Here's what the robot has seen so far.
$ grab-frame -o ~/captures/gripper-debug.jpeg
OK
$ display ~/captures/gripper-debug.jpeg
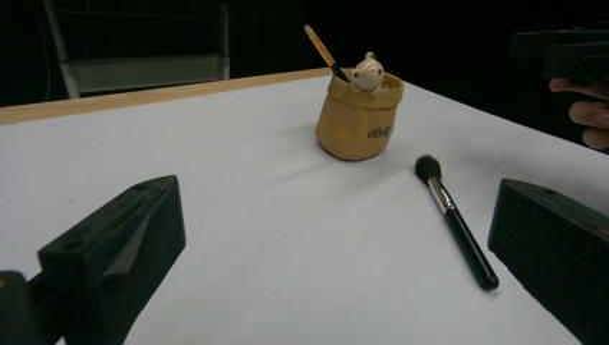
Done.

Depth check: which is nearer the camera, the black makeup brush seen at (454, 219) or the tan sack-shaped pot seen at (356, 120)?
black makeup brush
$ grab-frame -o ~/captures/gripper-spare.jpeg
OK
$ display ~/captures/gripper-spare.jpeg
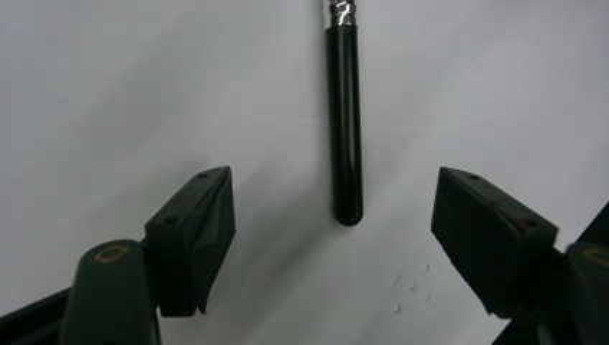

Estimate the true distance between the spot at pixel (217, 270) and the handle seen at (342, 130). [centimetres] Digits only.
6.5
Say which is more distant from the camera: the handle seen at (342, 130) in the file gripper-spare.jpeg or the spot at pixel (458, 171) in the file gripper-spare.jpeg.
handle seen at (342, 130) in the file gripper-spare.jpeg
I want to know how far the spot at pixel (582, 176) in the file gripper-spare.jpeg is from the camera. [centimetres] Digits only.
15.5
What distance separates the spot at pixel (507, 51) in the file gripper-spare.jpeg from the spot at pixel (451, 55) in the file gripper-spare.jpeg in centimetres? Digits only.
2.9
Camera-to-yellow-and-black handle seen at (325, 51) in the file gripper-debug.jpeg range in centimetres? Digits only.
29.3
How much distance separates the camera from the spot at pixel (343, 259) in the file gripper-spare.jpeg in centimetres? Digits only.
13.1
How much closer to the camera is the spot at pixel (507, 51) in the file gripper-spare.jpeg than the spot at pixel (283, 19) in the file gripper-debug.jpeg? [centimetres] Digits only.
199.4
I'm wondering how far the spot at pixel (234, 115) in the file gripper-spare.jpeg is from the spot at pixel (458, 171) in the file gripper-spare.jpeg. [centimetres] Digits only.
7.8
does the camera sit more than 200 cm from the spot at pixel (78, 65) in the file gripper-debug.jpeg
Nope
